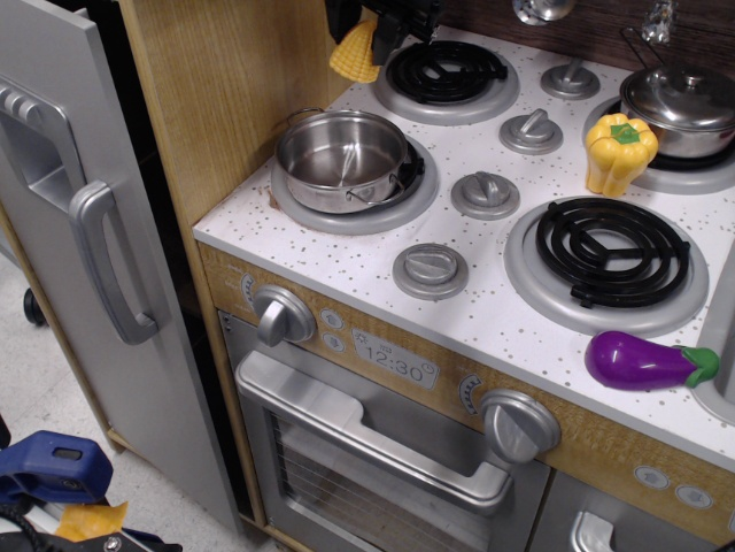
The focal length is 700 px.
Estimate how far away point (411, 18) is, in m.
0.457
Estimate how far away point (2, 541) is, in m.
0.274
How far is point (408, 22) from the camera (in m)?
0.457
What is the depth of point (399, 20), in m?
0.451
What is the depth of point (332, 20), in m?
0.487
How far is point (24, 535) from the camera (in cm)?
27.5
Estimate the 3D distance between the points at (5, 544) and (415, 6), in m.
0.363
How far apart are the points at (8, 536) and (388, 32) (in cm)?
35.8
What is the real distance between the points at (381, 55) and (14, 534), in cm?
36.2
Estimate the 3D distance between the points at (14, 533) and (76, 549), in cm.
2.7
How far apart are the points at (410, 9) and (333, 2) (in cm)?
5.6
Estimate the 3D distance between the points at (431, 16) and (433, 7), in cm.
0.6
